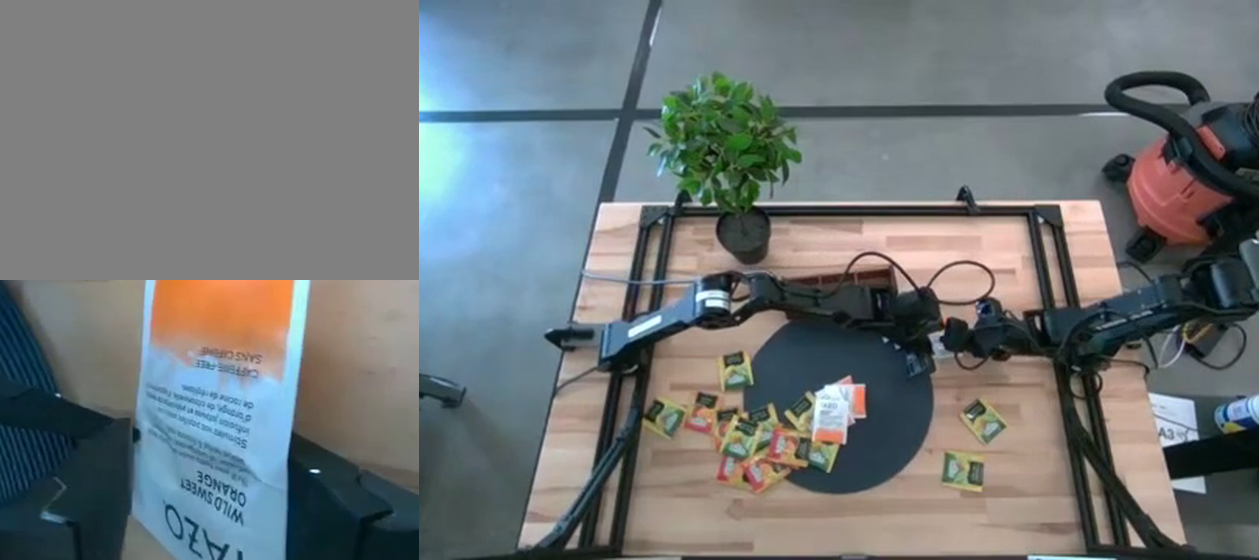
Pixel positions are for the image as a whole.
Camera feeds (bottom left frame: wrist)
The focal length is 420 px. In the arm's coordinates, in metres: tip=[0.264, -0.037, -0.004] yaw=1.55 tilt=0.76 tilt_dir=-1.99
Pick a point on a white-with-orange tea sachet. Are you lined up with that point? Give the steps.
White-with-orange tea sachet: at (221, 385)
Spot straight below the gripper: (204, 441)
Gap right in the picture ≈ 0.005 m
Gap up in the picture ≈ 0.015 m
Picture right, in the arm's axes = (cos(yaw), sin(yaw)) = (cos(1.55), sin(1.55)) = (0.021, 1.000)
Picture up, in the arm's axes = (-sin(yaw), cos(yaw)) = (-1.000, 0.021)
Move = gap right · picture right + gap up · picture up = 0.005 · (0.021, 1.000) + 0.015 · (-1.000, 0.021) = (-0.015, 0.005) m
New position = tip + move = (0.264, -0.037) + (-0.015, 0.005) = (0.249, -0.032) m
Distance to move = √((-0.015)² + 0.005²) = 0.016 m
Lined up (within 0.02 m)? 0.016 < 0.02, so yes
